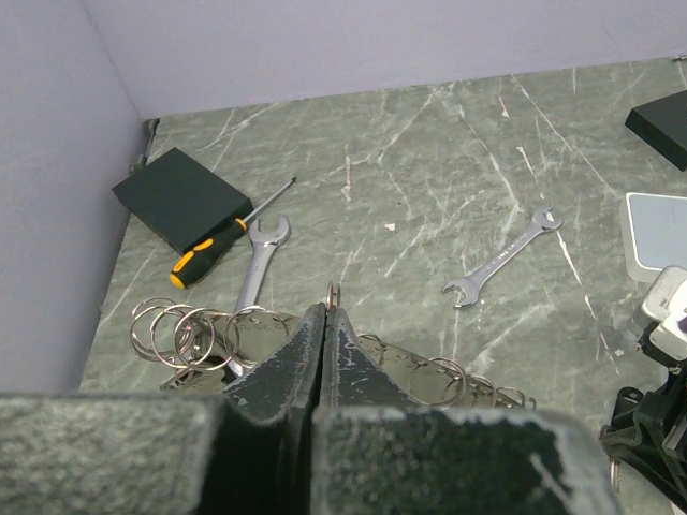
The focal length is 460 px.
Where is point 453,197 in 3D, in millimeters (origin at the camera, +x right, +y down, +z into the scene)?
(131, -71, 549)

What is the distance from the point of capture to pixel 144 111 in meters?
0.715

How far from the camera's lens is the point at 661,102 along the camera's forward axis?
0.577 metres

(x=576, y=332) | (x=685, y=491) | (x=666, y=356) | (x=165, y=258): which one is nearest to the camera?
(x=666, y=356)

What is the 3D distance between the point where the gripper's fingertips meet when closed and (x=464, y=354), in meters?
0.312

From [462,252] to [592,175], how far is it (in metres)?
0.199

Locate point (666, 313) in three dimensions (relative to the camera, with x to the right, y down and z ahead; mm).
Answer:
(169, 30, 238)

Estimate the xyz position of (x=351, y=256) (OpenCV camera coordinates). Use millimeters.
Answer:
(9, -1, 512)

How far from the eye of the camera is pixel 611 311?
0.439m

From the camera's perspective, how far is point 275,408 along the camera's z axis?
72 mm

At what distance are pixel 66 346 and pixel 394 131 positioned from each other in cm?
46.9

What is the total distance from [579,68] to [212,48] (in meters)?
0.531

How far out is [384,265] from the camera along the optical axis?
501 mm

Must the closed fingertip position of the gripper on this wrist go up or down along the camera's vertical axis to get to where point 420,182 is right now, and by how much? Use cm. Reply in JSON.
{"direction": "up", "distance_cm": 11.0}

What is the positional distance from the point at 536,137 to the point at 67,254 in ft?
1.890

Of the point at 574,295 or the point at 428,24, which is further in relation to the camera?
the point at 428,24

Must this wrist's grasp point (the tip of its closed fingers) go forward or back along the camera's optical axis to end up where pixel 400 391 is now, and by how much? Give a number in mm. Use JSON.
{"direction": "back", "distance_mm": 68}

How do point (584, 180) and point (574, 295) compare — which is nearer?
point (574, 295)

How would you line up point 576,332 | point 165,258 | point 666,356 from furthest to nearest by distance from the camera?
point 165,258
point 576,332
point 666,356

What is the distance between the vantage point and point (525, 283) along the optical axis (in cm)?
46.8

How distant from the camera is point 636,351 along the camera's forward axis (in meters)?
0.414

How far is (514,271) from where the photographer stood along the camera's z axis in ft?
1.570

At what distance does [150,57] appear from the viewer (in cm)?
65.3

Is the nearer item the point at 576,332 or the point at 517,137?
the point at 576,332

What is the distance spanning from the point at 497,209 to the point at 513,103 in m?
0.204

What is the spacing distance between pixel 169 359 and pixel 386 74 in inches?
19.46

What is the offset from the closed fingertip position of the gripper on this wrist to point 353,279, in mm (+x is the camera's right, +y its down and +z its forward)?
(15, 5, 344)
